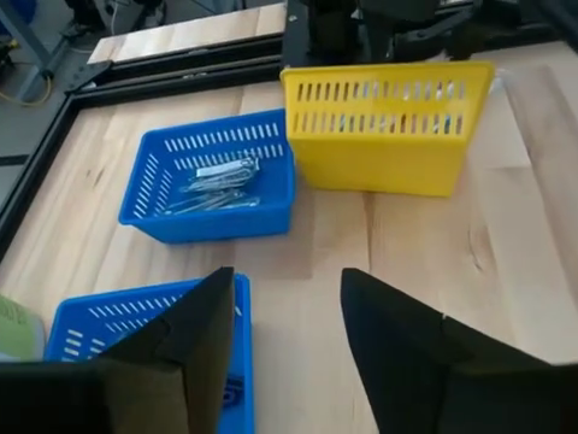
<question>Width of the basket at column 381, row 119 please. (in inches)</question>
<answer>5.3 inches</answer>
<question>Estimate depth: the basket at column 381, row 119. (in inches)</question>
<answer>11.5 inches</answer>
